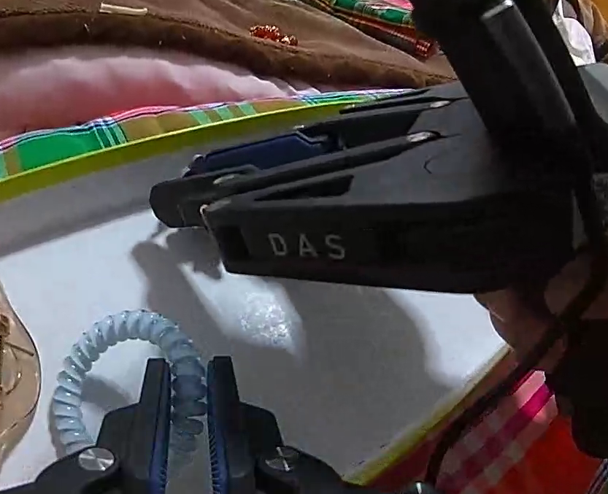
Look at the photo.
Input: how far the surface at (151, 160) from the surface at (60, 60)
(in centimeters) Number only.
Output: 18.7
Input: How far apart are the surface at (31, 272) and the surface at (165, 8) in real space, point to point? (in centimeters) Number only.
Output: 30.7
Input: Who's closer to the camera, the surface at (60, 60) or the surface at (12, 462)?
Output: surface at (12, 462)
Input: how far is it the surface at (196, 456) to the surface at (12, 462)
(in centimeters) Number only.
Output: 6.0
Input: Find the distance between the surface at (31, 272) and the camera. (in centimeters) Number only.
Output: 15.3
